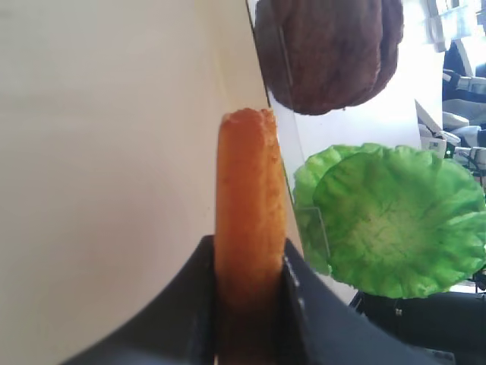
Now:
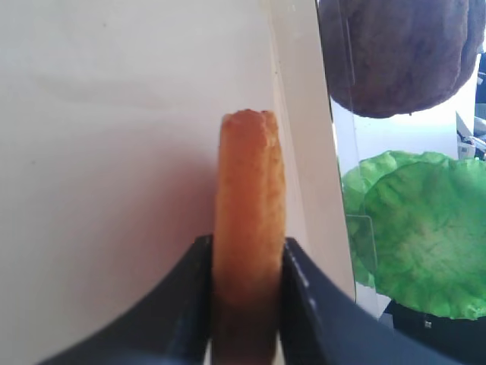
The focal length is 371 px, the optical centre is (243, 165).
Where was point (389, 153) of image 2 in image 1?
[333, 147]
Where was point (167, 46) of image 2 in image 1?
[101, 57]
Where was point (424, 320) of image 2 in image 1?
[395, 308]
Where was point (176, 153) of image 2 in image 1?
[116, 156]
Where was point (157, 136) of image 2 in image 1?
[95, 140]
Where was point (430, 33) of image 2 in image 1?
[349, 33]
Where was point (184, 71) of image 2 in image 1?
[119, 80]
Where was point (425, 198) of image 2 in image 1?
[368, 186]
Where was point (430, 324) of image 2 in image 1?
[400, 311]
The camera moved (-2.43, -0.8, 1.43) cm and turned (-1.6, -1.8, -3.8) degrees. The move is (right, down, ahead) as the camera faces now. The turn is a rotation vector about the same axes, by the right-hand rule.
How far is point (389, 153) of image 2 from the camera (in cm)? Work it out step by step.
In image 1: (333, 147)
Lens distortion: small
With the camera's turn undone = (333, 147) rotated by (1.6, 1.8, 3.8) degrees = (347, 143)
Shift in x = 347 - 389 = -42 px
Pixels from centre = 347 - 243 = 104 px
Depth = (focal length · move right - pixels from centre · move ahead) / shift = (371 · (-2.43) - 104 · 1.43) / (-42) = (-901.53 - 148.72) / (-42) = -1050.25 / (-42) = 25.0 cm
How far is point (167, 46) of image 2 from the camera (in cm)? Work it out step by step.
In image 1: (101, 57)
Lens distortion: small
With the camera's turn undone = (101, 57) rotated by (1.6, 1.8, 3.8) degrees = (121, 38)
Shift in x = 121 - 167 = -46 px
Pixels from centre = 121 - 243 = -122 px
Depth = (focal length · move right - pixels from centre · move ahead) / shift = (371 · (-2.43) - (-122) · 1.43) / (-46) = (-901.53 - (-174.46)) / (-46) = -727.07 / (-46) = 15.8 cm
